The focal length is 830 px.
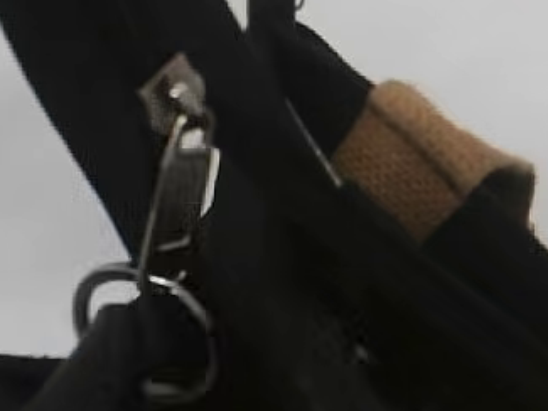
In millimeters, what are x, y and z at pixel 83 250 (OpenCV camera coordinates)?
(-78, 18, 336)

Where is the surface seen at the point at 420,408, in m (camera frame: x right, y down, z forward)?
(0.024, 0.034, 0.141)

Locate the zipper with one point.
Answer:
(179, 172)

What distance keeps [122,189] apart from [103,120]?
10mm

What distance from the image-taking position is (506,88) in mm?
377

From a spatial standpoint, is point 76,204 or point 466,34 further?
point 466,34

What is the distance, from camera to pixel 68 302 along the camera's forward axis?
1.077ft

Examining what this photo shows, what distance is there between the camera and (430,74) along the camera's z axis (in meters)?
0.378

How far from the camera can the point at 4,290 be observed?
1.072ft

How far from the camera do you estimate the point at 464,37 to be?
1.268ft

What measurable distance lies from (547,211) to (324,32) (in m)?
0.125

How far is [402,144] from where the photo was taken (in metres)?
0.154

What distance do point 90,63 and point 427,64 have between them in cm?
30.2

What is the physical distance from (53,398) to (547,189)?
1.003ft

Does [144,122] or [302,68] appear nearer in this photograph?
[144,122]

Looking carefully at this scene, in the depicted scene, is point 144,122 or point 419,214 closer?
point 144,122

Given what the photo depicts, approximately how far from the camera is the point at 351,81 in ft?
0.514

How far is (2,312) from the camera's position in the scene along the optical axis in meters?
0.323
